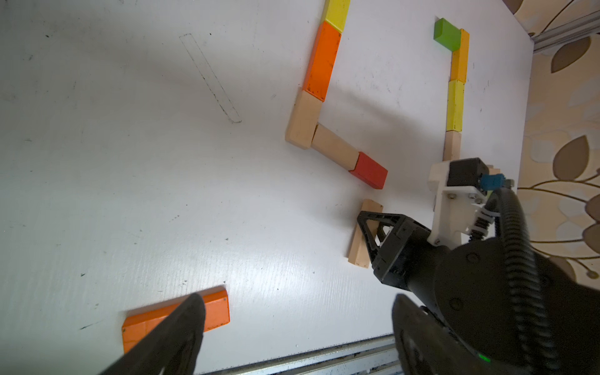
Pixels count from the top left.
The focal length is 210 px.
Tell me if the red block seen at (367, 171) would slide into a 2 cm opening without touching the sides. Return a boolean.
false
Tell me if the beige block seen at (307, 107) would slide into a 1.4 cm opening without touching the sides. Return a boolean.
false
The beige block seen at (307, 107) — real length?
6.1 cm
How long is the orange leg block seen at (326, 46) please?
8.9 cm
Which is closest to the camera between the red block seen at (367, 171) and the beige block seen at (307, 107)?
the beige block
